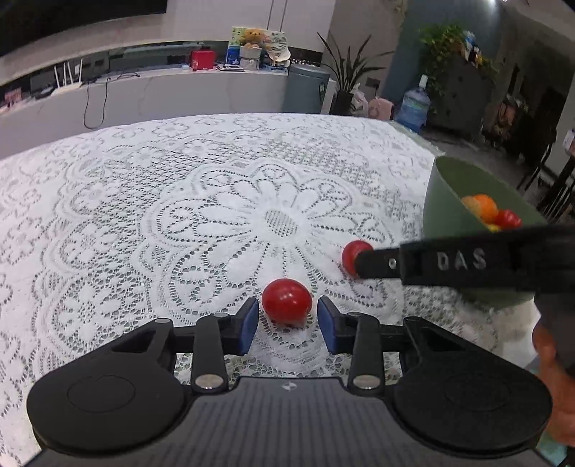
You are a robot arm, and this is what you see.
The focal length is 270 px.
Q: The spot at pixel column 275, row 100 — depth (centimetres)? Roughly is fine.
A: Maybe 161 centimetres.
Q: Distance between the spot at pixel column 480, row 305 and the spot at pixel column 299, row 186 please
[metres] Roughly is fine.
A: 0.24 metres
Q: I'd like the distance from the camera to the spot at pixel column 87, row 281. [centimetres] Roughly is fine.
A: Around 16 centimetres.
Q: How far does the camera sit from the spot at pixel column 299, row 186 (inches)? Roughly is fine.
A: 12 inches.
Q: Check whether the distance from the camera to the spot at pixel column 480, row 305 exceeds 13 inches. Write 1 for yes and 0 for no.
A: 0
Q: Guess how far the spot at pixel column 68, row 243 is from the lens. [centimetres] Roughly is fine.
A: Roughly 18 centimetres from the viewpoint.
